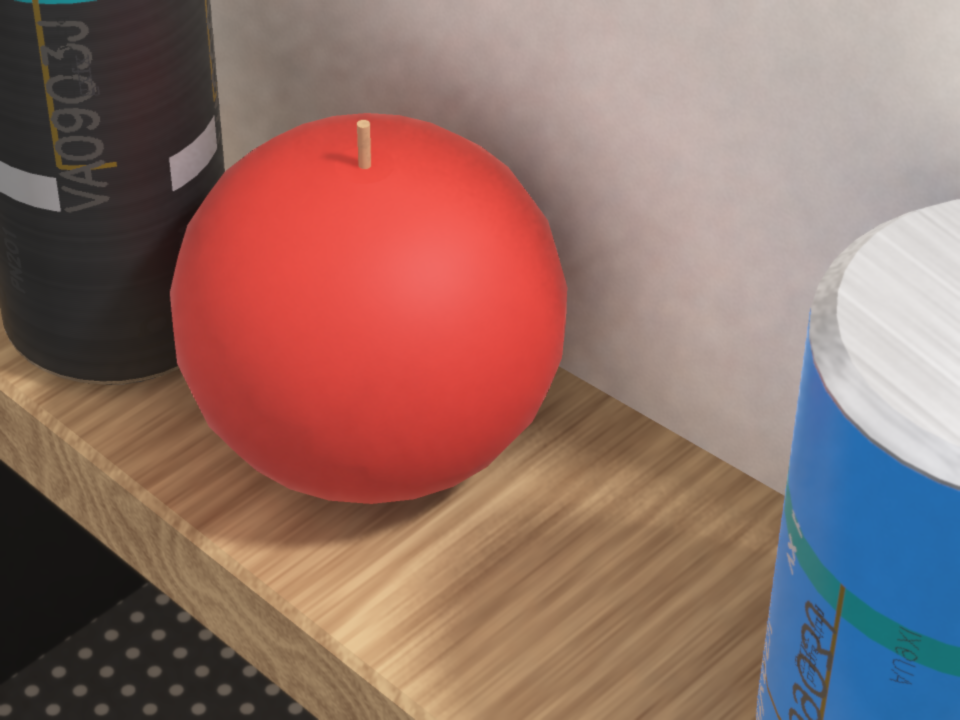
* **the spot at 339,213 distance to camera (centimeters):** 46
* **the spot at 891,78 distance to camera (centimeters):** 42
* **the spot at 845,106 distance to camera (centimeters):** 43
